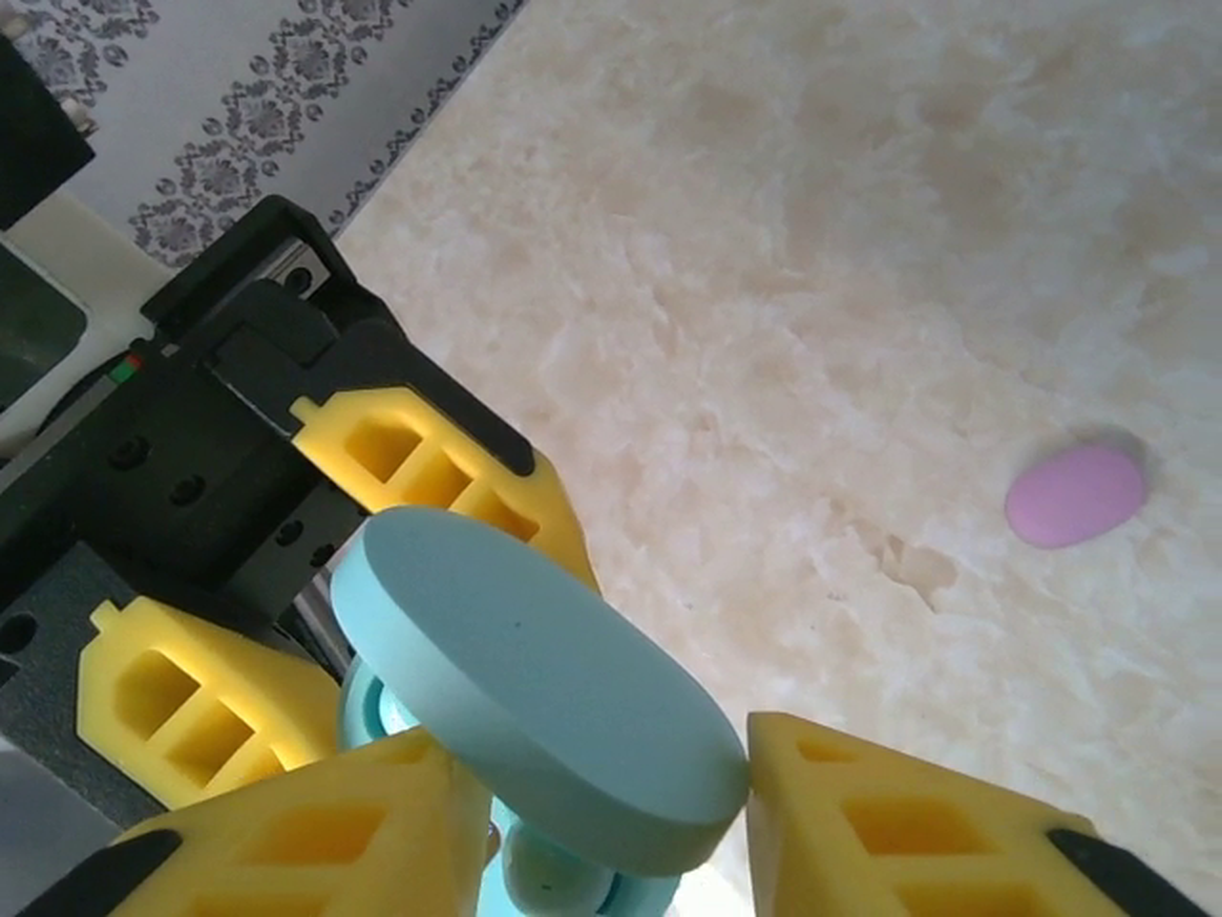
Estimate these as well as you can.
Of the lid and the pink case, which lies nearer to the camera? The lid.
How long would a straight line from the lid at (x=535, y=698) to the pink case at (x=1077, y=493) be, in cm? 35.6 cm.
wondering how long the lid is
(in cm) 5.4 cm.
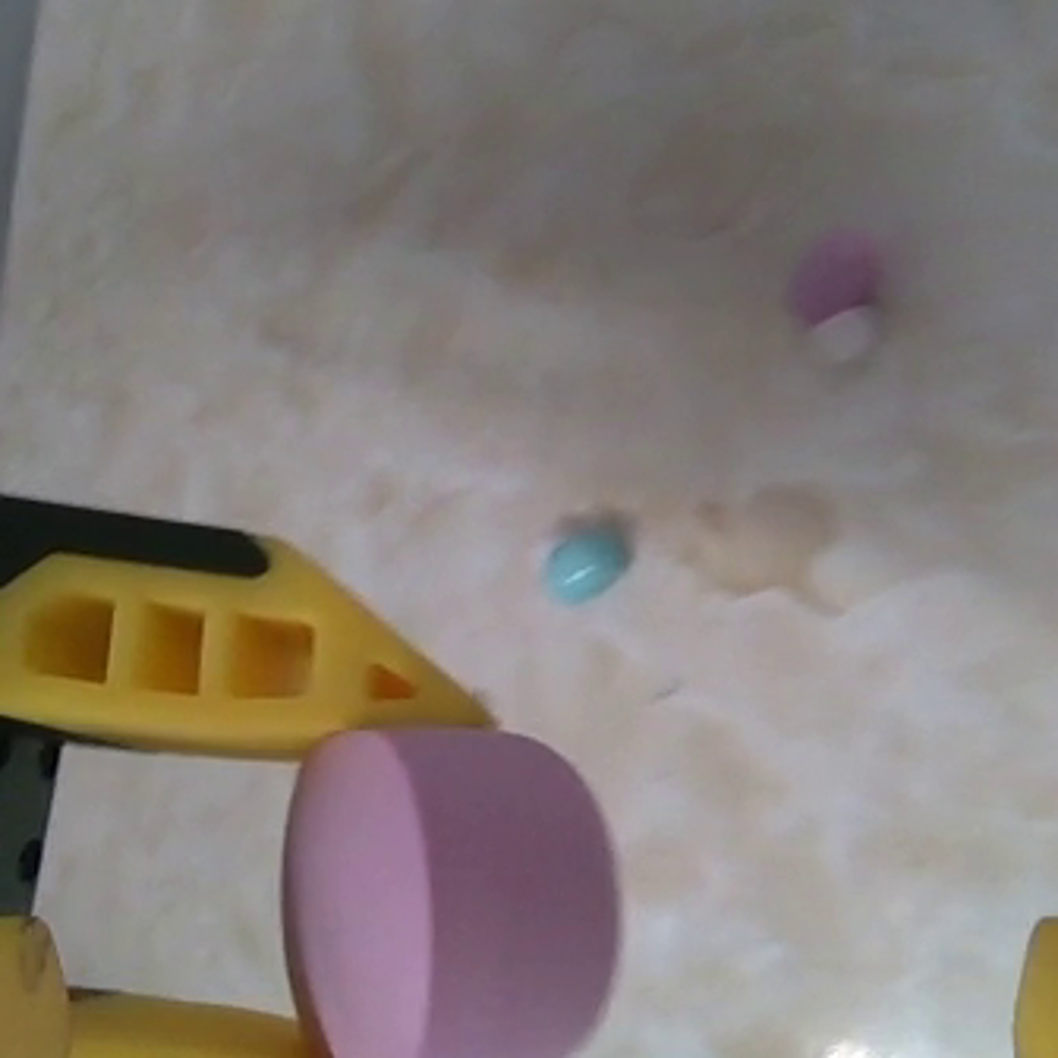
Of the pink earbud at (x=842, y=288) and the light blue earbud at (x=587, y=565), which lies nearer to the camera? The pink earbud.
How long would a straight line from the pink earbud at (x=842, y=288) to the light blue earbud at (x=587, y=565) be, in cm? 9.2 cm.
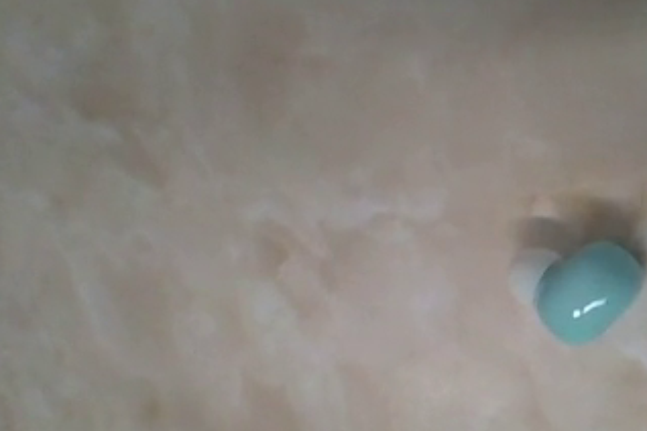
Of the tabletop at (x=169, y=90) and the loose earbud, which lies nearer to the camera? The loose earbud.
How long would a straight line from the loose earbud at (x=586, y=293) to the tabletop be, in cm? 14.2 cm.
